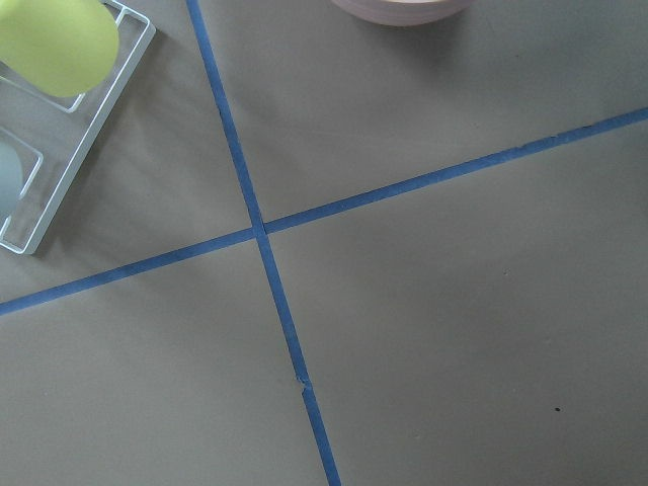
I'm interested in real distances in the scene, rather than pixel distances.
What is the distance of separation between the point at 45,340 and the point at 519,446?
1.337 ft

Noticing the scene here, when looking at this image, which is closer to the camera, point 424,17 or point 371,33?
point 424,17

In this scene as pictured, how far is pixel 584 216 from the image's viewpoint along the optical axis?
1.312 feet

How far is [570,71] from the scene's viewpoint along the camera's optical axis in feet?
1.334

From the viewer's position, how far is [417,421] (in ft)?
1.284

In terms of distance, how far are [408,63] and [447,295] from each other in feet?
0.664

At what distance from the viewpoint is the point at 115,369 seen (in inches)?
15.59

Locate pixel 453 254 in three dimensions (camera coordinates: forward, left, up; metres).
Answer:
(0.399, -0.109, -0.008)

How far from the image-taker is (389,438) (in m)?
0.391

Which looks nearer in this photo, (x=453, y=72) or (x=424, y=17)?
(x=424, y=17)

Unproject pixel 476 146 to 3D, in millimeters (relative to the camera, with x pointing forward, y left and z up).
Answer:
(404, -130, 85)

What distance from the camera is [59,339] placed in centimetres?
39.8

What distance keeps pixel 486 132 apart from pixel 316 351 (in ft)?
0.778

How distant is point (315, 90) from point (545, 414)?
33.5 cm

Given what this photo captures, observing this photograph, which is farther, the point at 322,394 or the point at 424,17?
the point at 322,394

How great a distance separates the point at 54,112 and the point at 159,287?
0.177 m

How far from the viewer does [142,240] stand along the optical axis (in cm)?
40.2

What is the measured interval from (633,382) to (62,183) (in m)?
0.508

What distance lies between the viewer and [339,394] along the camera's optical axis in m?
0.393

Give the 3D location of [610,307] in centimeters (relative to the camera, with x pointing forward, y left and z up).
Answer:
(39.5, -24.0, -5.2)

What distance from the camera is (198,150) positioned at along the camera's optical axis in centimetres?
40.5
